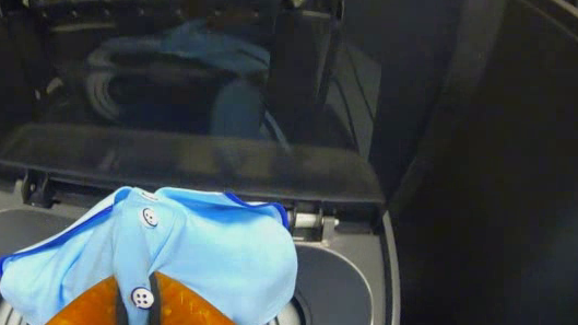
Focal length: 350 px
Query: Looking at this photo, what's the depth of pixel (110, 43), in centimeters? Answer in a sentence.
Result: From the lens, pixel (110, 43) is about 18.1 centimeters away.
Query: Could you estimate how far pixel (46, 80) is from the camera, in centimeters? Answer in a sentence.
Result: The range from the camera to pixel (46, 80) is 19.4 centimeters.
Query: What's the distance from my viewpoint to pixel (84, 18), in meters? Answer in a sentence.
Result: The z-distance from the camera to pixel (84, 18) is 0.163 meters.
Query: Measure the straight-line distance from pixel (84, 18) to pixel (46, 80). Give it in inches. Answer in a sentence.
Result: The segment joining pixel (84, 18) and pixel (46, 80) has a length of 2.7 inches.
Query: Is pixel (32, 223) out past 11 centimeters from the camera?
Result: yes
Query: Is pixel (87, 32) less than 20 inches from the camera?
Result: yes
